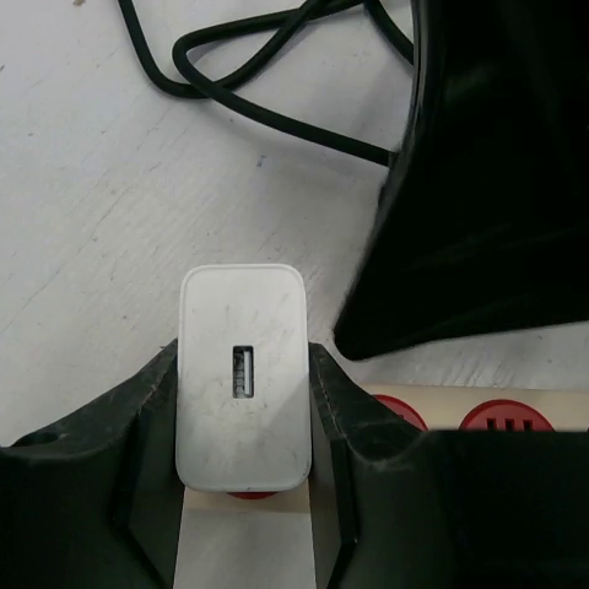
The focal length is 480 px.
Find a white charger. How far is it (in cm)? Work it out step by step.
Pixel: (243, 398)
Opposite edges: (243, 265), (243, 491)
Span in pixels = 491 - 265 = 226 px
Actual span ≈ 5.3 cm
Depth = focal length · actual span / span in pixels = 480 · 5.3 / 226 = 11.3 cm
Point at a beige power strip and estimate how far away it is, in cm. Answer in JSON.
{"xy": [442, 405], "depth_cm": 17.2}
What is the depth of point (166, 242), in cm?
22.3
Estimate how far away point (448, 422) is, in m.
0.170
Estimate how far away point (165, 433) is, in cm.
10.1
